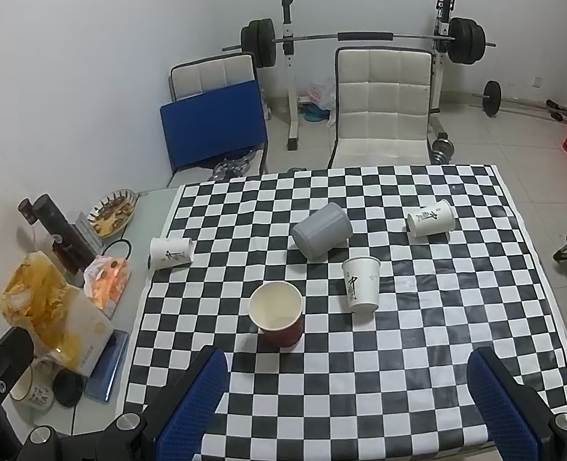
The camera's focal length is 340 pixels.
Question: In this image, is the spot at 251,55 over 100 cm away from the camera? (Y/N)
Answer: Y

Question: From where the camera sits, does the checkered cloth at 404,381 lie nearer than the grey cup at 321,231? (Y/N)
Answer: Y

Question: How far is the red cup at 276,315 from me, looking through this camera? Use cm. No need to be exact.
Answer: Around 54 cm.

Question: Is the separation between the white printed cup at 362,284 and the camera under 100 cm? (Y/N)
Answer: Y

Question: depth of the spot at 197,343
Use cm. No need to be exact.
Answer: Somewhere near 64 cm.

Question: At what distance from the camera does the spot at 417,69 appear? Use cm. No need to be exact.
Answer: I'd estimate 124 cm.

